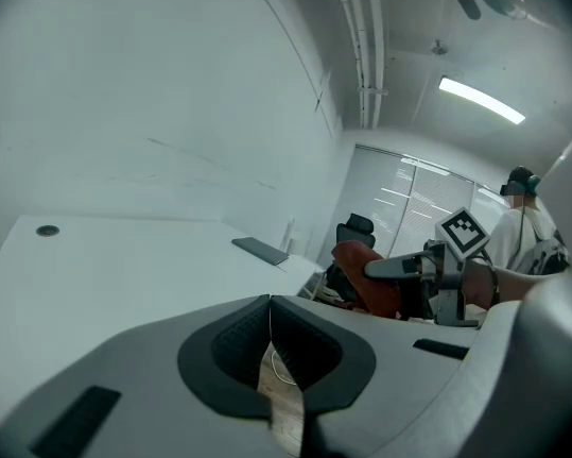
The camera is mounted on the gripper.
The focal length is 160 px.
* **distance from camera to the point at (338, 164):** 107.4 inches
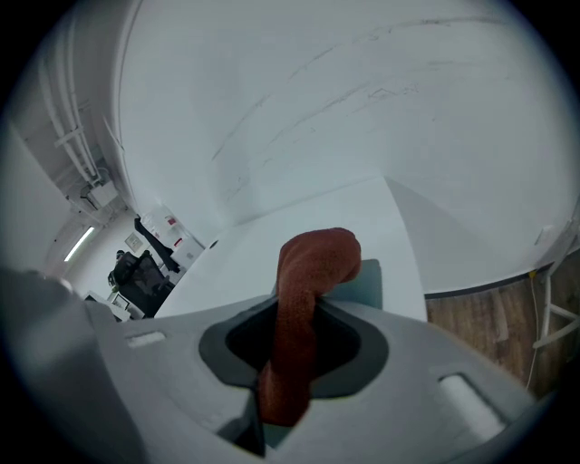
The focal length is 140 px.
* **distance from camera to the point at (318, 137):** 12.2 inches
